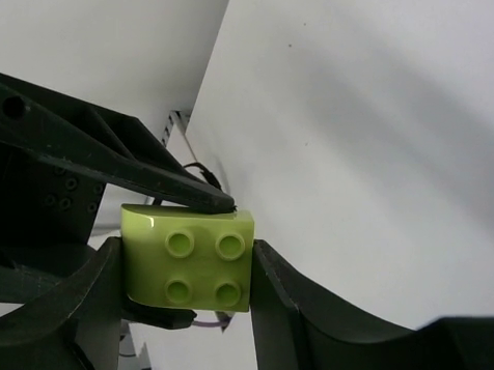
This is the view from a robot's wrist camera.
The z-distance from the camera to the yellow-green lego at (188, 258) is 0.133 m.
